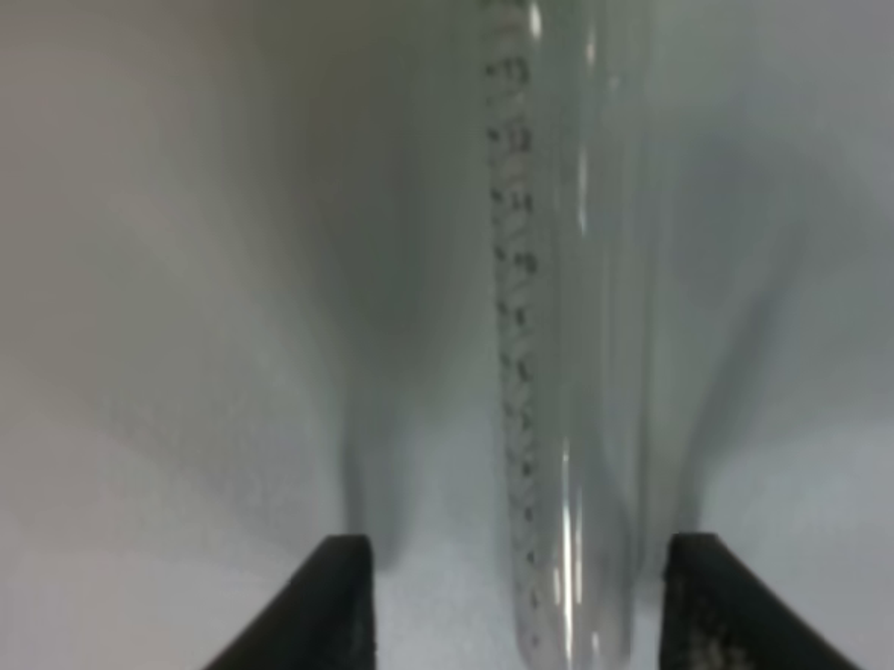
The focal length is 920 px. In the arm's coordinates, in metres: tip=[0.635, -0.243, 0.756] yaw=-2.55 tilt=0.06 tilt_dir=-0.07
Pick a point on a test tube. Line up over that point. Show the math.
Test tube: at (564, 378)
Going straight down, the gripper lands at: (507, 558)
Offset right in the image ≈ 0.007 m
Offset up in the image ≈ 0.028 m
Image right, in the arm's axes = (cos(yaw), sin(yaw)) = (cos(-2.55), sin(-2.55)) = (-0.830, -0.558)
Image up, in the arm's axes = (-sin(yaw), cos(yaw)) = (0.558, -0.830)
Move = offset right × image right + offset up × image up = 0.007 × (-0.830, -0.558) + 0.028 × (0.558, -0.830) = (0.010, -0.027) m
Goal = tip + move = (0.635, -0.243) + (0.010, -0.027) = (0.645, -0.270) m
Length of the move = √(0.010² + (-0.027)²) = 0.029 m
Already lined up (within 0.02 m)? 0.029 ≥ 0.02, so no
